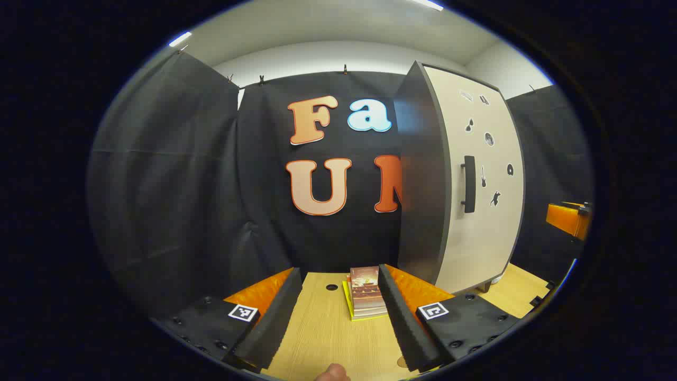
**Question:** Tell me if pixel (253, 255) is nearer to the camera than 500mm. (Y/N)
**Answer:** N

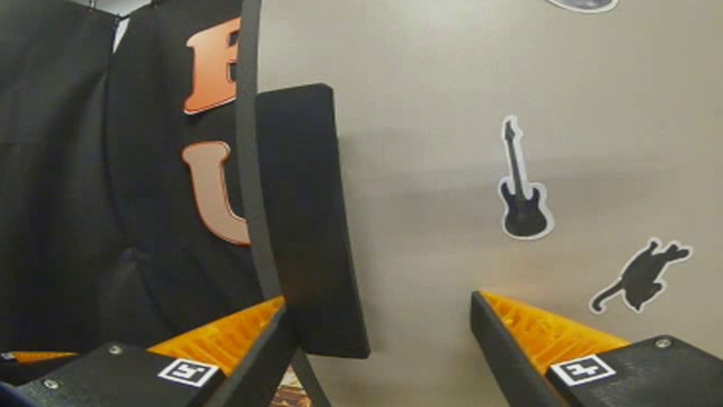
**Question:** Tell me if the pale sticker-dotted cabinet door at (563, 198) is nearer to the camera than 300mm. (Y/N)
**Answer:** Y

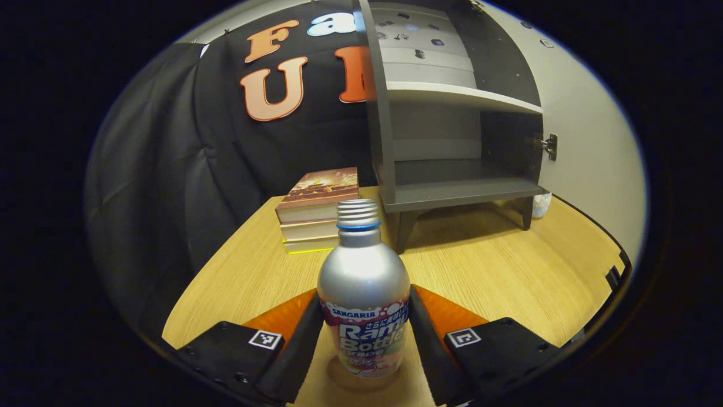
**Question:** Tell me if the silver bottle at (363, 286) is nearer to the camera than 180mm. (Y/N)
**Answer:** Y

